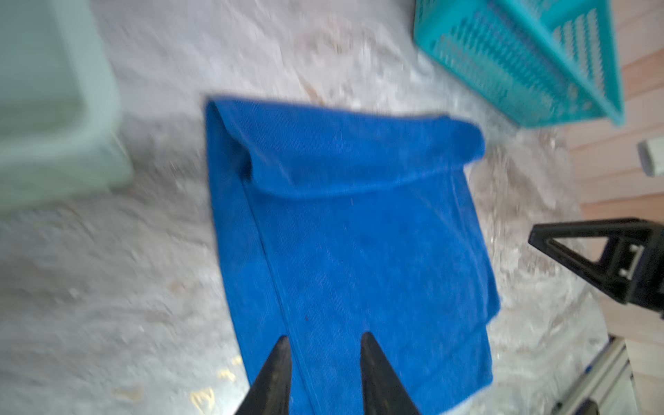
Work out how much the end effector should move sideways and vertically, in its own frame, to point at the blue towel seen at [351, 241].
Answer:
0.028m right / 0.034m down
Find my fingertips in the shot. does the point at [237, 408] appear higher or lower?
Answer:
lower
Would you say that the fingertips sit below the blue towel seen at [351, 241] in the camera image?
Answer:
yes
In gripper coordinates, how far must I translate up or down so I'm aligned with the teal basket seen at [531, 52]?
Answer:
0.122m up
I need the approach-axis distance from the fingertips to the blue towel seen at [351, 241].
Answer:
0.126m
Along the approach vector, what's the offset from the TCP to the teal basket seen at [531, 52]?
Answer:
0.247m
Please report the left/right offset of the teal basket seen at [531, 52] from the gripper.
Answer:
0.237m right
